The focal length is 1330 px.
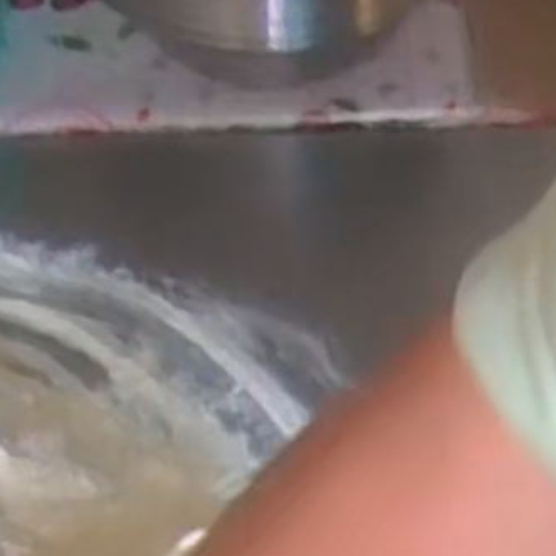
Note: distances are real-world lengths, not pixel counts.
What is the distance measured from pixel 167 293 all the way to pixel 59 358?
68mm

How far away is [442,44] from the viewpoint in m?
0.872

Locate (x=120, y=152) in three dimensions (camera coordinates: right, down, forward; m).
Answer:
(-0.099, -0.080, 0.847)

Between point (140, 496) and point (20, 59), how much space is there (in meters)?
0.364

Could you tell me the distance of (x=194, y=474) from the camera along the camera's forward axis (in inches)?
26.05

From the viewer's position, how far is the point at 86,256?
76.1 cm

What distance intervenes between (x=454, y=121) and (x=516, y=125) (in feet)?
0.134

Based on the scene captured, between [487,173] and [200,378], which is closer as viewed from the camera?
[200,378]

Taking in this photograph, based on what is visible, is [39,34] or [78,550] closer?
[78,550]

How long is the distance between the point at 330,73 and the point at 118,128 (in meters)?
0.137

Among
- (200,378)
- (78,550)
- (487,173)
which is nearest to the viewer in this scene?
(78,550)

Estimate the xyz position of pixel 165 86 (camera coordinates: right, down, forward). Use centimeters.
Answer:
(-7.2, -12.2, 85.0)

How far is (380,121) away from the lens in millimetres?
835

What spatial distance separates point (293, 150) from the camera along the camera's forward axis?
33.61 inches

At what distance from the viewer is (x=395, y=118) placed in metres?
0.836

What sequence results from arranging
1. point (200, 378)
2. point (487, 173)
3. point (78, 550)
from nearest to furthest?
point (78, 550) → point (200, 378) → point (487, 173)

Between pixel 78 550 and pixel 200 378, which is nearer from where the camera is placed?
pixel 78 550

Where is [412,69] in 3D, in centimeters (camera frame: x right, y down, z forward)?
(8.8, -13.6, 86.2)

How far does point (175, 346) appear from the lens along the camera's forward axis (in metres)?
0.732

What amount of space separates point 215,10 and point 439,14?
0.184 metres

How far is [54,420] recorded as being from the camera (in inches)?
25.96

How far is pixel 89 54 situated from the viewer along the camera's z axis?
0.883 meters

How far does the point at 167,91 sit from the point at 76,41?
86 millimetres
